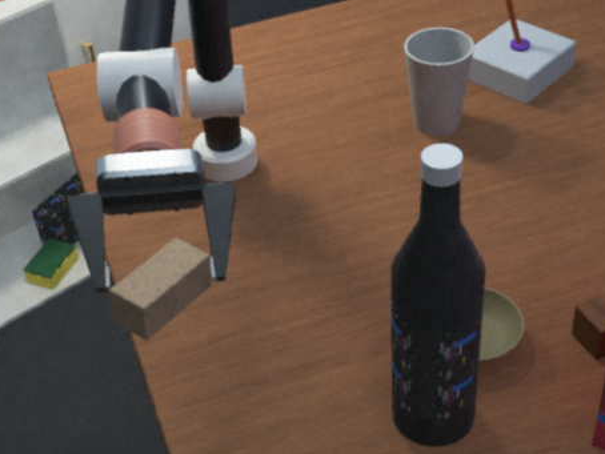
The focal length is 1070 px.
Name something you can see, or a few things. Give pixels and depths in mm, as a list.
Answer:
- block (596, 324): 1012 mm
- bottle (436, 312): 850 mm
- cup (437, 81): 1248 mm

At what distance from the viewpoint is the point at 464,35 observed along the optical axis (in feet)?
4.178

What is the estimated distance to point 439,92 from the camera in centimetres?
126.0

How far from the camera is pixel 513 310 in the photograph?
105.8 cm

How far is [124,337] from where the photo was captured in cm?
211.5

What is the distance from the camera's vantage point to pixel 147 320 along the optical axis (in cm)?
67.6

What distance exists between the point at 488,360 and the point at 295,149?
414 millimetres

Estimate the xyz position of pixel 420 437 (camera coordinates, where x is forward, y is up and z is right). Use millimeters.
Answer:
(960, -189, 106)

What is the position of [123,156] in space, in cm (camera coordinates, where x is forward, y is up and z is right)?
(77.9, 5.1, -13.0)

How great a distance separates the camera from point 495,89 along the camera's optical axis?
137.0 centimetres

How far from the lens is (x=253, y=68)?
145.0cm

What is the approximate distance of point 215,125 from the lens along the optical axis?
123.2 cm
